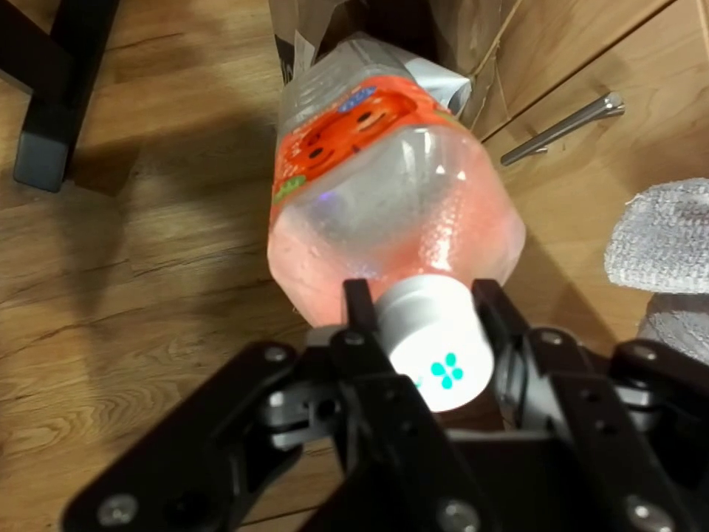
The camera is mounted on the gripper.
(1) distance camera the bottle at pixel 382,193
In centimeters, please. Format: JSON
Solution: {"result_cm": 19.3}
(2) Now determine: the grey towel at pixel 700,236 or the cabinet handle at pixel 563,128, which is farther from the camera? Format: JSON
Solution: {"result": "cabinet handle"}
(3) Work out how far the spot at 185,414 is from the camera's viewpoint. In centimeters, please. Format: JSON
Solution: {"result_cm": 9.9}
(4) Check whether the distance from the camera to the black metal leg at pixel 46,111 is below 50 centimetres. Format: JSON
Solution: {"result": false}
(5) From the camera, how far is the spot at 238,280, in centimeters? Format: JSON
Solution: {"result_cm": 96.2}
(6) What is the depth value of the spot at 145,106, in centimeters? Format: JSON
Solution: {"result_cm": 94.6}
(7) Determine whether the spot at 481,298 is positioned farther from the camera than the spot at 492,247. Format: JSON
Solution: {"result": false}
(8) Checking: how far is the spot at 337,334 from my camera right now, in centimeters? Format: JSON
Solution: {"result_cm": 13.0}
